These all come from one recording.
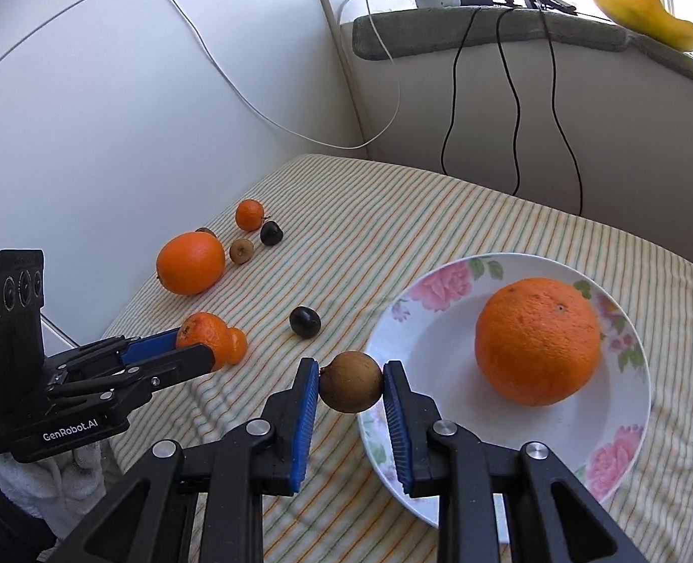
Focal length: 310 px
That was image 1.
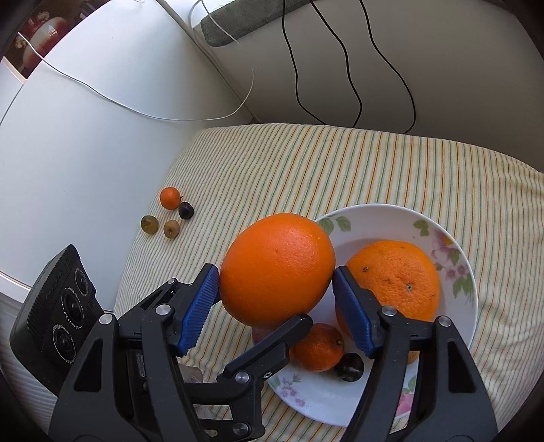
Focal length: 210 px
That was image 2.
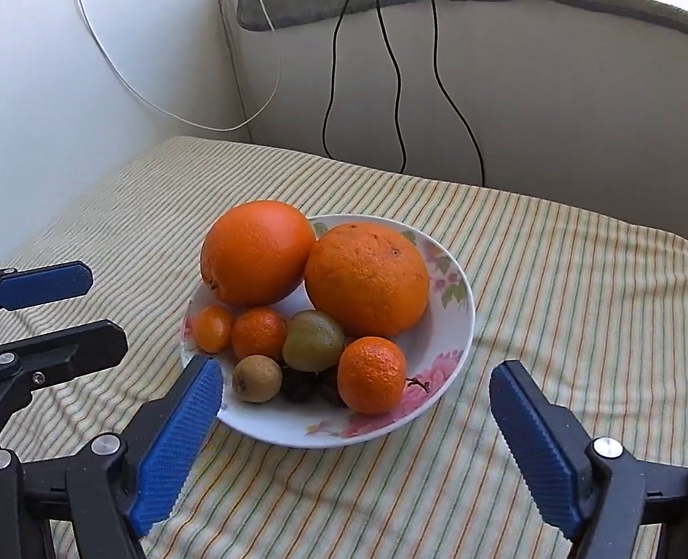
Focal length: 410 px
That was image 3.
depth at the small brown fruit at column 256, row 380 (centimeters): 19.3
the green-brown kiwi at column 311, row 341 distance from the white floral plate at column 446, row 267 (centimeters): 9.9
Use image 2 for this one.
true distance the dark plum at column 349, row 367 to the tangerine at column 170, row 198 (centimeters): 32.4
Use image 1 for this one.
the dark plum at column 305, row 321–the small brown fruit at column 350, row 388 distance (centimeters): 12.4
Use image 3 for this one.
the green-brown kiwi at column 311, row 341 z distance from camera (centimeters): 20.2
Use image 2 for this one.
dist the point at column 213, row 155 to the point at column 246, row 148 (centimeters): 7.0
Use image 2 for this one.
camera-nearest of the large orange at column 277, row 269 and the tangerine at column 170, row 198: large orange
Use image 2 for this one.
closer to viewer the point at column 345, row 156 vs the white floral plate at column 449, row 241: white floral plate at column 449, row 241
